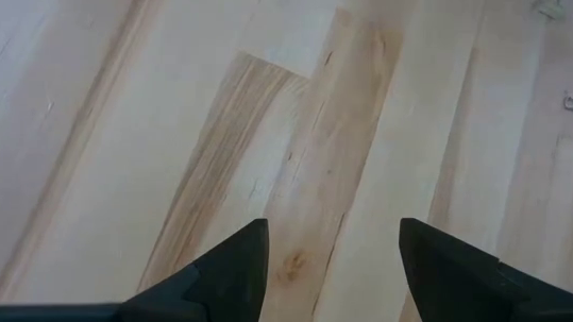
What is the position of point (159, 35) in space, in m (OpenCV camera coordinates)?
(-0.065, -0.065, 0.183)

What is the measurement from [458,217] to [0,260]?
0.229 m

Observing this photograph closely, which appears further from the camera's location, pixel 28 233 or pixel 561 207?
pixel 561 207

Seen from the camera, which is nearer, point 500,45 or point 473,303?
point 473,303

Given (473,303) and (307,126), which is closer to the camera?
(473,303)

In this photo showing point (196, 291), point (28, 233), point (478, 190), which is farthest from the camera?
point (478, 190)

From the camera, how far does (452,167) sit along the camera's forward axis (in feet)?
0.638

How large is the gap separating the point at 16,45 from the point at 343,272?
0.643ft

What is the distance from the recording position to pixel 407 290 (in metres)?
0.180

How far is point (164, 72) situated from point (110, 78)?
26 millimetres

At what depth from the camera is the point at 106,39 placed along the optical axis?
179 mm

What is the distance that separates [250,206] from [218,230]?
0.019 meters

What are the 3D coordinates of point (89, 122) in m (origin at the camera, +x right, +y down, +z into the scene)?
(-0.095, -0.018, 0.171)

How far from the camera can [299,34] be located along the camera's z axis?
194mm

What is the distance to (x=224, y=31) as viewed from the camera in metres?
0.188

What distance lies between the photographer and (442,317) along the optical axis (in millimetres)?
76

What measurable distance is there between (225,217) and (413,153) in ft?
0.357

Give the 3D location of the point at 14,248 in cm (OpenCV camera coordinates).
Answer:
(-12.2, 3.9, 15.8)

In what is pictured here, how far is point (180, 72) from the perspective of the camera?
7.13 inches

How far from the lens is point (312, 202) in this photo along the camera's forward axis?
0.180m

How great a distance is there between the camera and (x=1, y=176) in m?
0.162

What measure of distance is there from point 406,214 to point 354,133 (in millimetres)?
53

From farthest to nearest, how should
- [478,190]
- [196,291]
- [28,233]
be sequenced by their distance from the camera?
[478,190], [28,233], [196,291]
